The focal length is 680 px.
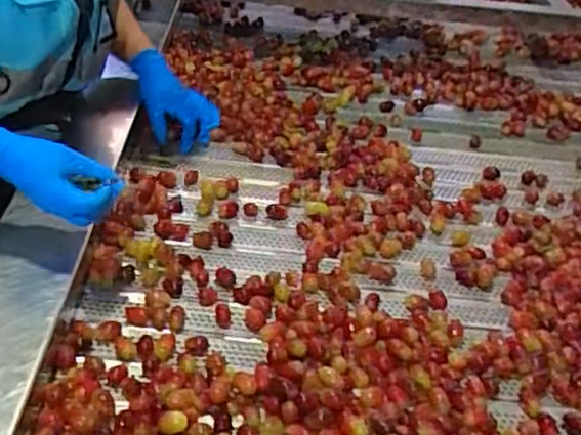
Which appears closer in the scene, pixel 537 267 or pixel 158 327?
pixel 158 327

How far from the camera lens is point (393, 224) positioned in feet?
3.299

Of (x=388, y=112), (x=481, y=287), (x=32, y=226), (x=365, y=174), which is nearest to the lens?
(x=32, y=226)

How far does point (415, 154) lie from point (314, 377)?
528 mm

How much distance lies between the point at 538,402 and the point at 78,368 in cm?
51.2

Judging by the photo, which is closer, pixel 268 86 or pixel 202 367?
pixel 202 367

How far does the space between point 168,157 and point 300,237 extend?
0.907 ft

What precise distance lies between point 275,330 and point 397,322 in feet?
0.500

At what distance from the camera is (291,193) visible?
3.382 ft

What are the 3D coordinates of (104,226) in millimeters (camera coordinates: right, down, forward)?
(-255, 13, 924)

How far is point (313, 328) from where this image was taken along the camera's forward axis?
2.704 feet

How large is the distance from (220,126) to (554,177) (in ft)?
1.840

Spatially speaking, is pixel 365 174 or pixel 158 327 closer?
pixel 158 327

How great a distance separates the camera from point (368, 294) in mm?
891

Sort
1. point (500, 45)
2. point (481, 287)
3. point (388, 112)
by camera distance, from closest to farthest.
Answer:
point (481, 287), point (388, 112), point (500, 45)

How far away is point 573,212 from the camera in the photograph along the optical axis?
1083mm

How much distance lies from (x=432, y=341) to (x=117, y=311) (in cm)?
37.9

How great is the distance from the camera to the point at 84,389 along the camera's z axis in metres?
0.730

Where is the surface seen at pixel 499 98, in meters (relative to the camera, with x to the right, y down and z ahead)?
(0.401, -0.230, 1.323)

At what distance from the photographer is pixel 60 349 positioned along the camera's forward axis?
76.9 cm

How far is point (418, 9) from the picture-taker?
1535 millimetres

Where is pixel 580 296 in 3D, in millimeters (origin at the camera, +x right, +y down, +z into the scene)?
(378, 101, 929)

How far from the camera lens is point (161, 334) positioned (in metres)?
0.804
